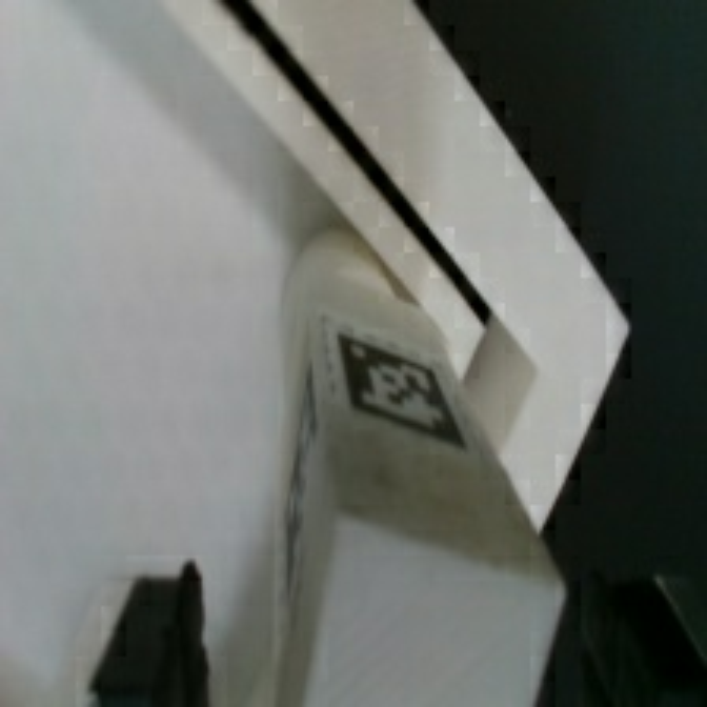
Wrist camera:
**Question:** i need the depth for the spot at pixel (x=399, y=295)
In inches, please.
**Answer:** 5.2 inches

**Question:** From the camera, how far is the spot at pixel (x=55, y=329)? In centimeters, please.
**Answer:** 13.5 centimeters

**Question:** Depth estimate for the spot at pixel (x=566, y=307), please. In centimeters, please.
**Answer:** 13.2 centimeters

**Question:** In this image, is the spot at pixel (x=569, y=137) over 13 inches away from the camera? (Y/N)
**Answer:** N

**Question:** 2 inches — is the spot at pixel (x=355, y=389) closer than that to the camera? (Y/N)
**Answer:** N

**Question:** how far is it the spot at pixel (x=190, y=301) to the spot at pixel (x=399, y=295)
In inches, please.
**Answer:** 2.3 inches

